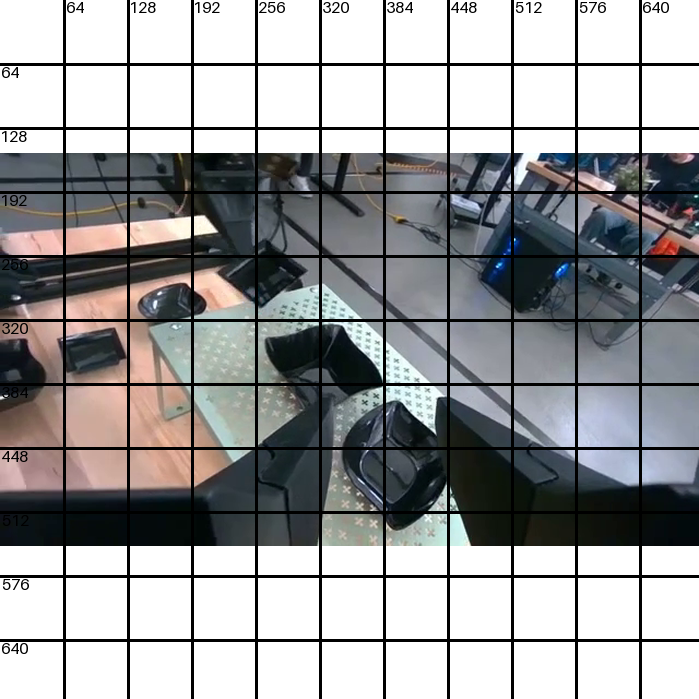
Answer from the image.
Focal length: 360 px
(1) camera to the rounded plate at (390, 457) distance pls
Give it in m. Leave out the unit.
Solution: 0.298
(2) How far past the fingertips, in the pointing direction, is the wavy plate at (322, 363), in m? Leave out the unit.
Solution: 0.225
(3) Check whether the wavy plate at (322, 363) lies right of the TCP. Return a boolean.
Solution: false
